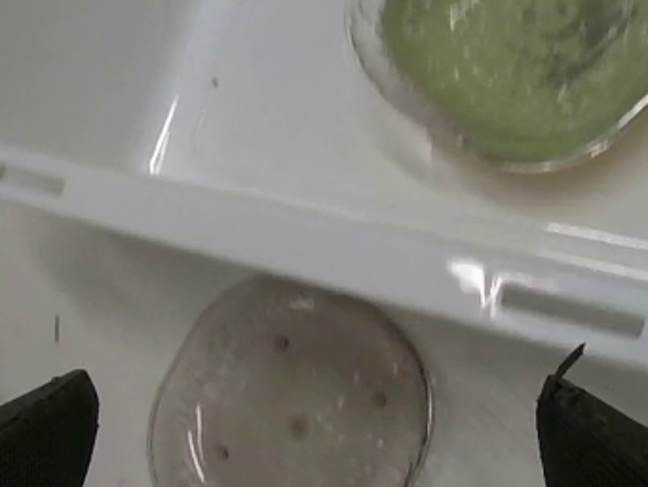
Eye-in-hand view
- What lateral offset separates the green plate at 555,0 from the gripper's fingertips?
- right 4.2 inches
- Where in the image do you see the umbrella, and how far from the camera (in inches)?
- I can't find the umbrella in this picture.
